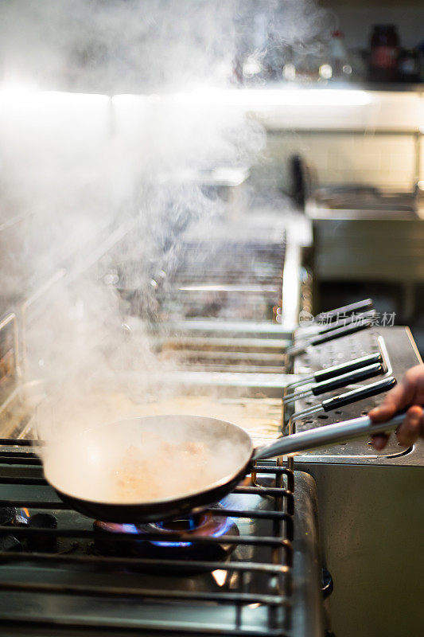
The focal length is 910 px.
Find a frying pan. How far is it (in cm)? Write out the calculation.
Position in the image: (219, 443)
Edge pixels: (48, 478), (401, 420)
Apparent size = √((401 - 48)² + (478 - 420)²) = 358 px
True size ≈ 46.9 cm
Depth = focal length · true size / apparent size = 910 · 46.9 / 358 = 119.2 cm
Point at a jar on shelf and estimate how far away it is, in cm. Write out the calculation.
Position in the image: (383, 53)
Edge pixels: (382, 81), (386, 25)
Apparent size = √((386 - 382)² + (81 - 25)²) = 56 px
True size ≈ 22.0 cm
Depth = focal length · true size / apparent size = 910 · 22.0 / 56 = 357.5 cm
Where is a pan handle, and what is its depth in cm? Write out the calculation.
Position in the image: (326, 435)
Edge pixels: (253, 455), (404, 416)
Apparent size = √((404 - 253)² + (455 - 416)²) = 156 px
True size ≈ 19.2 cm
Depth = focal length · true size / apparent size = 910 · 19.2 / 156 = 112.0 cm
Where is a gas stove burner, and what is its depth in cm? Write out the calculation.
Position in the image: (168, 545)
Edge pixels: (95, 540), (238, 533)
Apparent size = √((238 - 95)² + (540 - 533)²) = 143 px
True size ≈ 17.9 cm
Depth = focal length · true size / apparent size = 910 · 17.9 / 143 = 113.9 cm
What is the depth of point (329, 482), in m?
1.276
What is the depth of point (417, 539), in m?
1.264
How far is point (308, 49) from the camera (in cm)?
345.5
